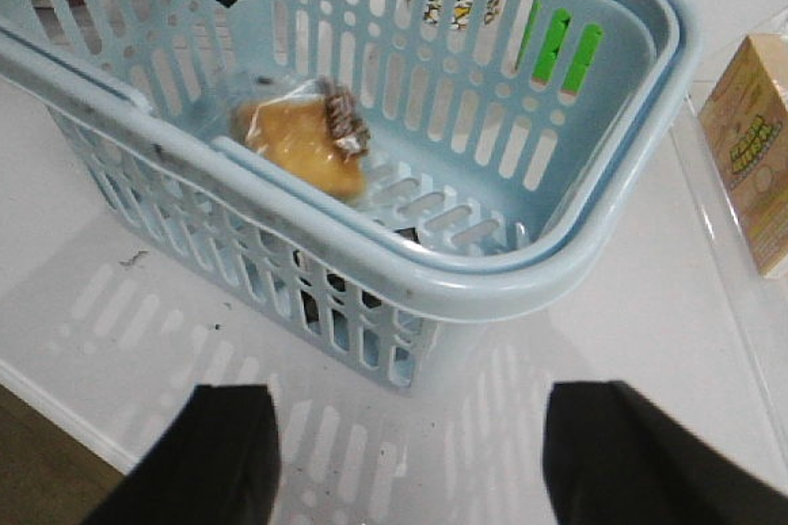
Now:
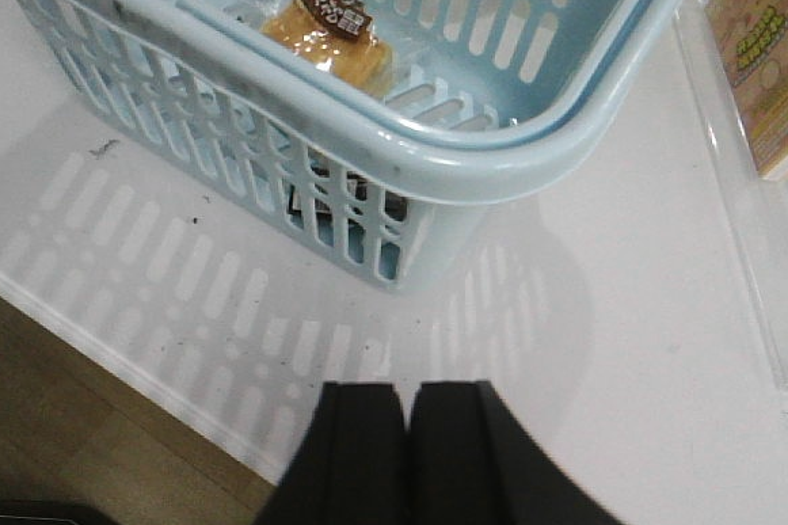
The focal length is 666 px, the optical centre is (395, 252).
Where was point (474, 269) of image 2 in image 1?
[486, 370]
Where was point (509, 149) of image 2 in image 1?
[514, 272]
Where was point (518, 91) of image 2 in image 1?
[523, 197]
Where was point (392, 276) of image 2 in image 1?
[406, 380]
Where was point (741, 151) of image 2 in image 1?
[741, 249]
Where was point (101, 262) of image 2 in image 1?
[126, 370]
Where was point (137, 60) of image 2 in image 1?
[170, 186]
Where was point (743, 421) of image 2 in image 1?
out of view
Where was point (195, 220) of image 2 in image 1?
[218, 326]
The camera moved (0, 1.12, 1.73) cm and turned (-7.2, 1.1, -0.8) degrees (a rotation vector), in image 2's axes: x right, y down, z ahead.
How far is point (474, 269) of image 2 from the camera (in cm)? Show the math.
In image 1: (486, 370)
Lens distortion: small
Without the rotation = (486, 370) rotated by (7.2, -1.1, 0.8) degrees = (471, 286)
Disparity in y = 286 − 269 = 17 px
Pixels from centre = 286 − 252 = 34 px
Depth = (focal length × move down − pixels from centre × move ahead) ÷ disparity = (666 × 1.12 − 34 × 1.73) ÷ 17 = (745.92 − 58.82) ÷ 17 = 687.1 ÷ 17 = 40.4 cm
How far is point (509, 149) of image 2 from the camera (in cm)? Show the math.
In image 1: (514, 272)
Lens distortion: small
Without the rotation = (514, 272) rotated by (7.2, -1.1, 0.8) degrees = (502, 190)
Disparity in y = 190 − 149 = 41 px
Pixels from centre = 190 − 252 = -62 px
Depth = (focal length × move down − pixels from centre × move ahead) ÷ disparity = (666 × 1.12 − (-62) × 1.73) ÷ 41 = (745.92 − (-107.26)) ÷ 41 = 853.18 ÷ 41 = 20.8 cm
